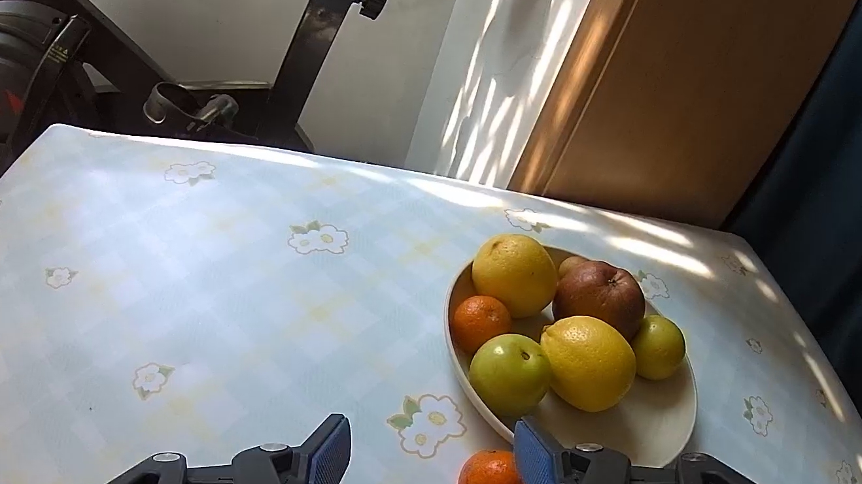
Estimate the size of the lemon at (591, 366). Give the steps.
Real span ~ 6.0 cm
Opposite edges: (578, 316), (603, 410)
Apparent span = sqrt((603 - 578)**2 + (410 - 316)**2) = 97 px
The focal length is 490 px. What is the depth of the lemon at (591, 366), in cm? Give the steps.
Depth = focal length * real span / apparent span = 490 * 6.0 / 97 = 30.3 cm
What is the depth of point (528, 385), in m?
0.27
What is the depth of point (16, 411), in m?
0.20
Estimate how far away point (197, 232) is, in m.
0.33
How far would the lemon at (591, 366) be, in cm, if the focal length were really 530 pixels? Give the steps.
Depth = focal length * real span / apparent span = 530 * 6.0 / 97 = 32.8 cm
